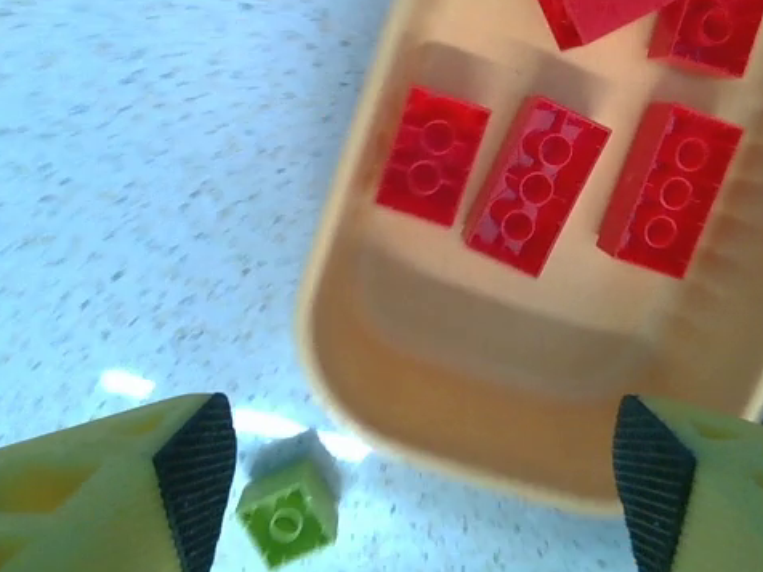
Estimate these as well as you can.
Operator: Horizontally speaking, is the red studded plastic brick at (680, 153) between the green lego at (289, 508) and the left edge of the image?
Robot: No
Operator: If the green lego at (289, 508) is handed over to where the red studded plastic brick at (680, 153) sits, which way does it travel in the image, left or right?
Robot: Right
